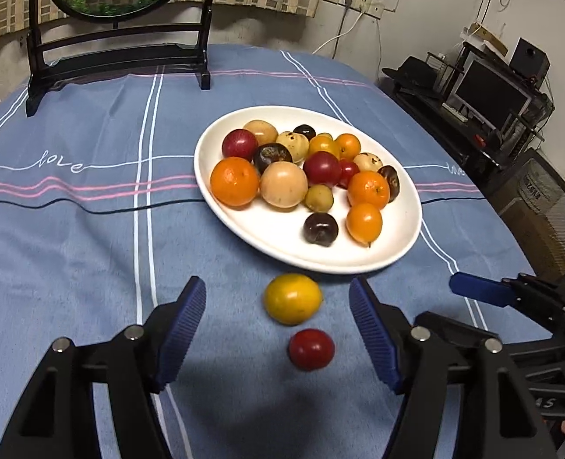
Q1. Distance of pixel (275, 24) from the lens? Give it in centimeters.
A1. 90.8 centimeters

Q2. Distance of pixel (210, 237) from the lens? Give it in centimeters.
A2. 22.9 centimeters

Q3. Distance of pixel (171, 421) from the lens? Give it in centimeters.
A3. 13.2 centimeters

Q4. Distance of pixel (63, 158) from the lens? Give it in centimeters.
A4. 23.1 centimeters

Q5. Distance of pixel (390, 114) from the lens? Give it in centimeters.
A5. 47.8 centimeters

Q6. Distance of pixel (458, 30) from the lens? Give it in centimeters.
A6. 101.0 centimeters

